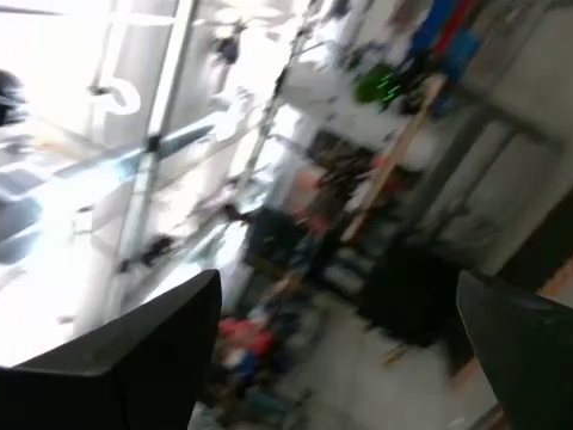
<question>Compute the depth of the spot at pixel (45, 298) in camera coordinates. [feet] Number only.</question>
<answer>10.6</answer>
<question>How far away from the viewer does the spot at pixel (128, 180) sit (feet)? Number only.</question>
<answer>9.8</answer>
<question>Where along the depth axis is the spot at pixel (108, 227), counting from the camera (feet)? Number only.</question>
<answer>10.6</answer>
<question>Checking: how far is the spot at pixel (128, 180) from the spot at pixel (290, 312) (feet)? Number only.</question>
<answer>9.5</answer>
